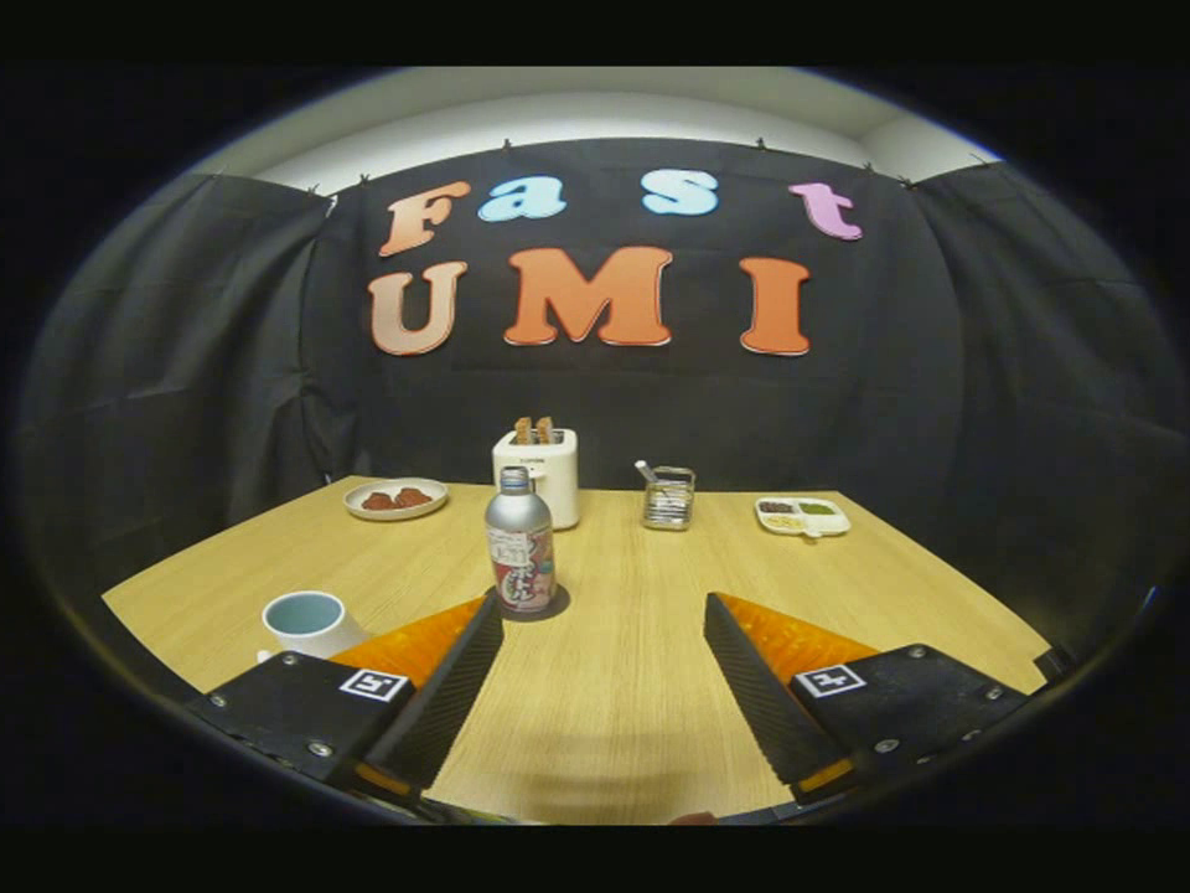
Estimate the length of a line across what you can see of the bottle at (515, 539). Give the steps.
Physical span ≈ 6.2 cm
Opposite edges: (488, 541), (552, 538)
Span in the image = √((552 − 488)² + (541 − 538)²) = 64 px
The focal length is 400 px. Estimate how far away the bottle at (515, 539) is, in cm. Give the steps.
Distance from the camera = focal length × physical span ÷ span in the image = 400 × 6.2 ÷ 64 = 38.8 cm
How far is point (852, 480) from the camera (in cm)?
76.7
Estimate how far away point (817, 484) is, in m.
0.791
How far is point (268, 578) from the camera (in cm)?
37.9
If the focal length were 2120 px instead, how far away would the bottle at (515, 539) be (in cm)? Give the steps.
Distance from the camera = focal length × physical span ÷ span in the image = 2120 × 6.2 ÷ 64 = 205.4 cm
